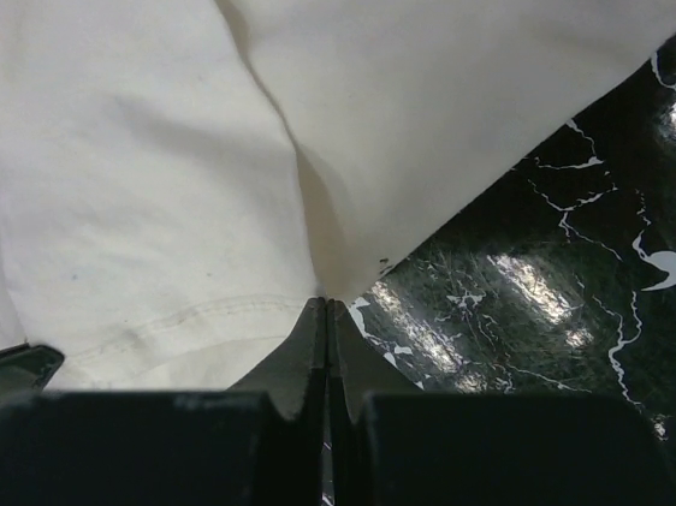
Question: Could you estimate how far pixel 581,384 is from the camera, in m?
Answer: 0.156m

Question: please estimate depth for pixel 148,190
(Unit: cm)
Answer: 21.6cm

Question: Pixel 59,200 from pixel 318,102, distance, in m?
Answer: 0.167m

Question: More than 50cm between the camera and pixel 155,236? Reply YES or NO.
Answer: NO

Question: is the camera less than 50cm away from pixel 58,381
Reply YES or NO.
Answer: YES

